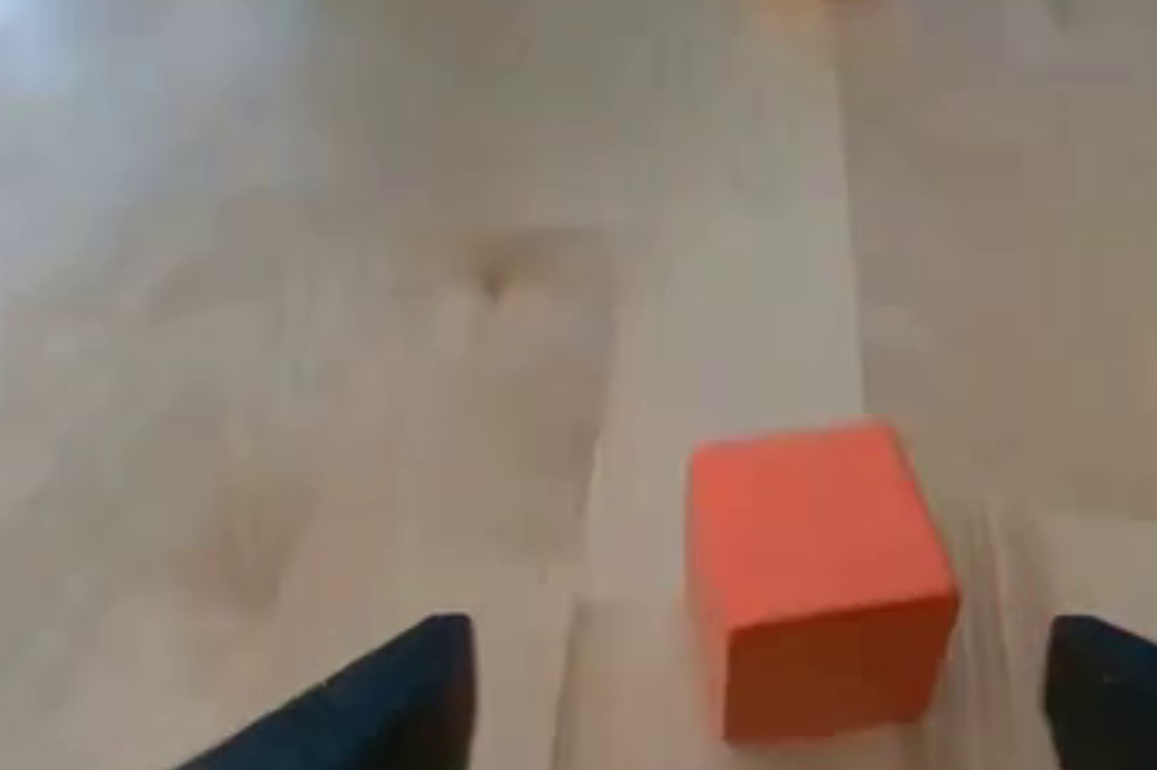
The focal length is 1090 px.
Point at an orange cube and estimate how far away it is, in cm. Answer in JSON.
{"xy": [822, 569], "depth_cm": 13.5}
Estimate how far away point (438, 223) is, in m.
0.234
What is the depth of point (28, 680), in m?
0.159
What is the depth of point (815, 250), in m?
0.226
